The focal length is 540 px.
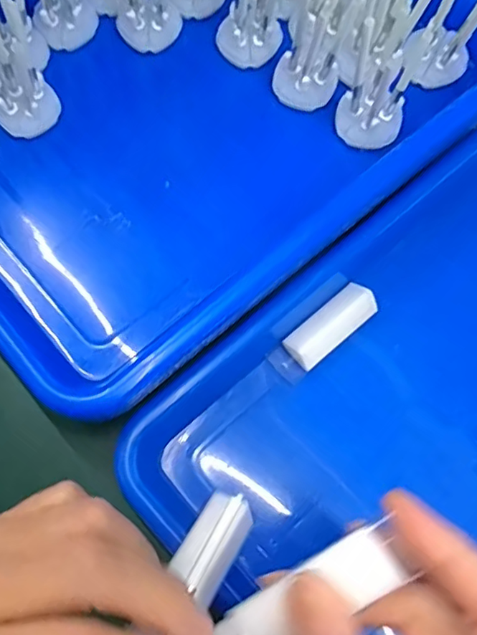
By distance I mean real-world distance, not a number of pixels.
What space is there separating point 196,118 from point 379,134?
0.105 meters

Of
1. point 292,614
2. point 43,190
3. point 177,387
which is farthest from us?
point 43,190

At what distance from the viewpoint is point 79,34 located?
0.338 meters

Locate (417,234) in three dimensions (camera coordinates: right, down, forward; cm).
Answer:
(10.6, -4.8, 34.6)

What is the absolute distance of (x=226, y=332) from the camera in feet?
0.941

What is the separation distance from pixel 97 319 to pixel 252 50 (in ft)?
0.609

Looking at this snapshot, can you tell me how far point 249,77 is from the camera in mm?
340

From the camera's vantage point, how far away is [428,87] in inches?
13.56

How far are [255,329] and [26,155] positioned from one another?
167 millimetres

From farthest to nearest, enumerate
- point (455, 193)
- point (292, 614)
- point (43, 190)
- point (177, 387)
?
1. point (455, 193)
2. point (43, 190)
3. point (177, 387)
4. point (292, 614)

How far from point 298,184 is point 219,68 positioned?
0.089 metres

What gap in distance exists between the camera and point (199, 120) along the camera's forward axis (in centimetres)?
33.3

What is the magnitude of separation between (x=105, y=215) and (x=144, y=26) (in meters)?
0.121

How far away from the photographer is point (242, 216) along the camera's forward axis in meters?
0.314

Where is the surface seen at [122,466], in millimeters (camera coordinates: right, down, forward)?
(-58, 75, 259)

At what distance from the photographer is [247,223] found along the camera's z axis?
1.026ft

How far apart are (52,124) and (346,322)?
20.5 cm

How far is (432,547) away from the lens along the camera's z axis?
0.168m

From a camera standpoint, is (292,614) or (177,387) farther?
(177,387)

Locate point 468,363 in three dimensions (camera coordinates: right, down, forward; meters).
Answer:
(0.142, 0.030, 0.356)

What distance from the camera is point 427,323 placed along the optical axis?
35.3 centimetres
